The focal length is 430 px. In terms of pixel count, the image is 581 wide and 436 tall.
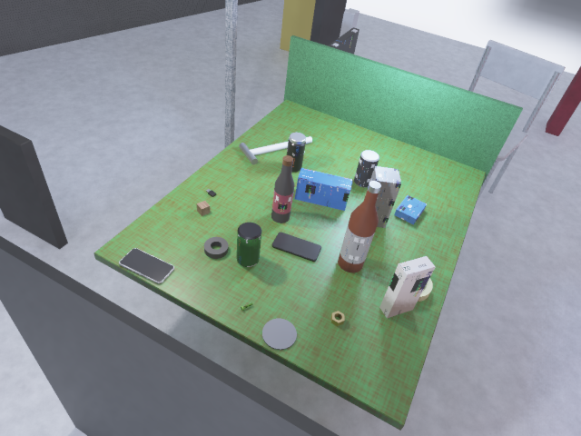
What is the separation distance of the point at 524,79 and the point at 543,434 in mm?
1772

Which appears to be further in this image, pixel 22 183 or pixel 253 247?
pixel 22 183

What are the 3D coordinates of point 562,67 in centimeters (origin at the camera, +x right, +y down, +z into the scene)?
(140.4, -77.6, 221.4)

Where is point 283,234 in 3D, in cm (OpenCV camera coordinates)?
(-2.1, 5.2, 132.1)

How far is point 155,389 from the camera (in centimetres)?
82.0

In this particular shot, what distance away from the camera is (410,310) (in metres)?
1.174

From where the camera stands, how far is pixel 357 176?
1535mm

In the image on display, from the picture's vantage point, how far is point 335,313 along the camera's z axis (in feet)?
3.676

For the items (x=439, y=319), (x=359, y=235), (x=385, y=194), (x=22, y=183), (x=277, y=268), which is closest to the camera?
(x=359, y=235)

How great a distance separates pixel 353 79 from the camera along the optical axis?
68.99 inches

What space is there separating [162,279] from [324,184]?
1.913 feet

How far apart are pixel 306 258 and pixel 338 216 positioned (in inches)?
9.01

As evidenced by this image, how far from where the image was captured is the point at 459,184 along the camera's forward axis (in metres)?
1.630

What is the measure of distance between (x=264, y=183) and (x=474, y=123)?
32.65 inches

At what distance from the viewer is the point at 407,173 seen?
5.405 ft

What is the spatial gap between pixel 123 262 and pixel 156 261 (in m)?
0.088

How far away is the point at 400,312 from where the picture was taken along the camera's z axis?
45.65 inches

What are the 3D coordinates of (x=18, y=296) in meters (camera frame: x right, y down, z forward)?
(-0.572, 0.165, 0.902)

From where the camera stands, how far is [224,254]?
1.240 meters

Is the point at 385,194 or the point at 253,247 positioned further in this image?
the point at 385,194

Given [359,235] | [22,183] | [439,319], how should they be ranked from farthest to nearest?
[439,319] > [22,183] > [359,235]

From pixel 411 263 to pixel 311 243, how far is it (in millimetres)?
347

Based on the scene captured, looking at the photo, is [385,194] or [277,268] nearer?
[277,268]
